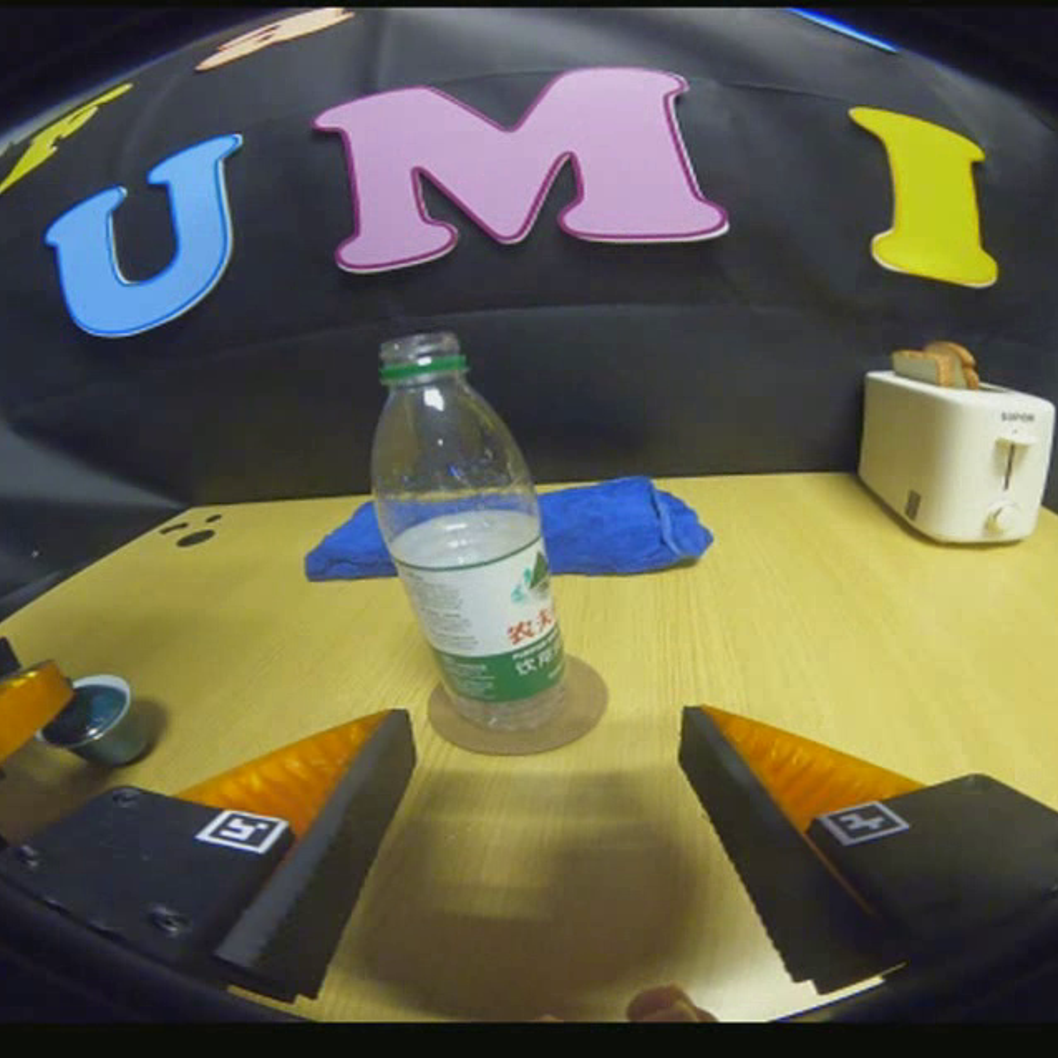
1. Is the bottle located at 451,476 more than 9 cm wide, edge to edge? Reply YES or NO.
NO.
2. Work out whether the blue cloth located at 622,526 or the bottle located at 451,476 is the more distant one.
blue cloth
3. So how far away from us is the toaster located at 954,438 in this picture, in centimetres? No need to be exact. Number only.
32
